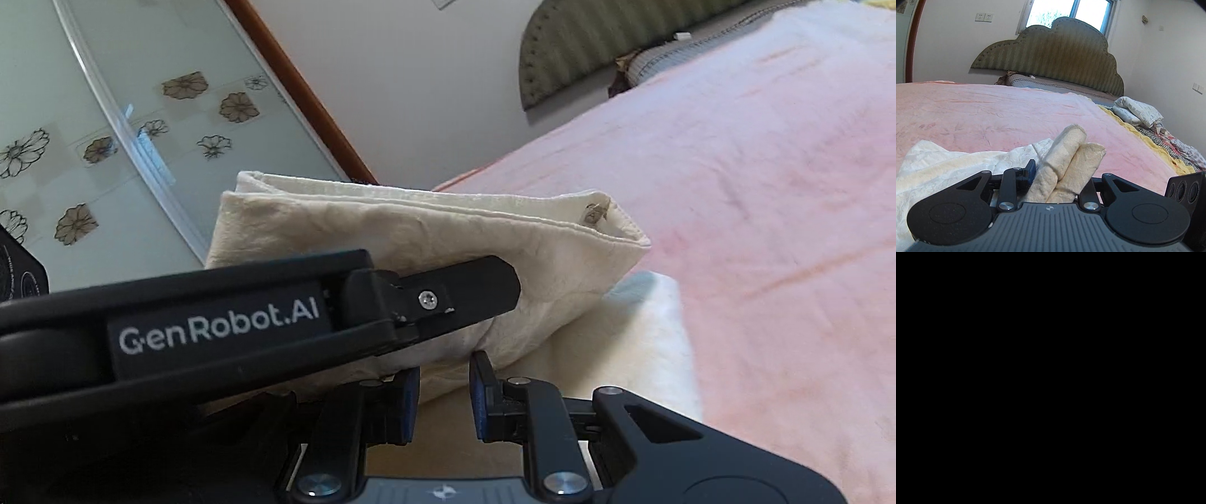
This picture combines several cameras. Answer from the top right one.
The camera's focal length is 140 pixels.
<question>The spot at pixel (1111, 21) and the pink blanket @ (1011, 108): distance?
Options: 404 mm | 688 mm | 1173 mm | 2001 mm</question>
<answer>2001 mm</answer>
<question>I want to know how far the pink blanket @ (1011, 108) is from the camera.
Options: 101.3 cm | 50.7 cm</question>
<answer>50.7 cm</answer>
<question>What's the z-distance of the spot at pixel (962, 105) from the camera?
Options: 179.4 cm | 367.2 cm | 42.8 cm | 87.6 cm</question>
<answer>42.8 cm</answer>
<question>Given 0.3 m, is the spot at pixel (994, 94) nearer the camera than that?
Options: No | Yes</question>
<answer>No</answer>
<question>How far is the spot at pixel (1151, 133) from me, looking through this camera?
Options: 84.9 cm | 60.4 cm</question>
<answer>84.9 cm</answer>
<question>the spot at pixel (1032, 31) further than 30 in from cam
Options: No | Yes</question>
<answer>Yes</answer>
